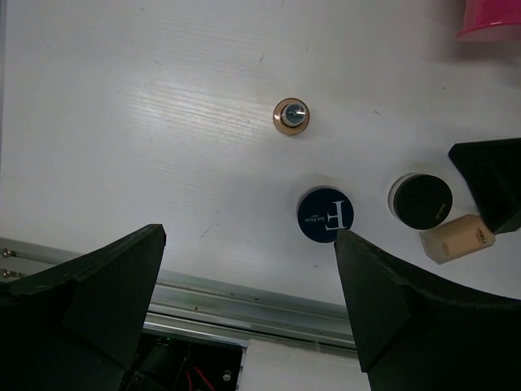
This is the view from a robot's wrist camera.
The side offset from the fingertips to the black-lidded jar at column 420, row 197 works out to 7.1 inches right.
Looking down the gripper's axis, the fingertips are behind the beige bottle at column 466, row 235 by 4.4 inches.
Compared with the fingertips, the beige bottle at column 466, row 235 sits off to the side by 9.2 inches right.
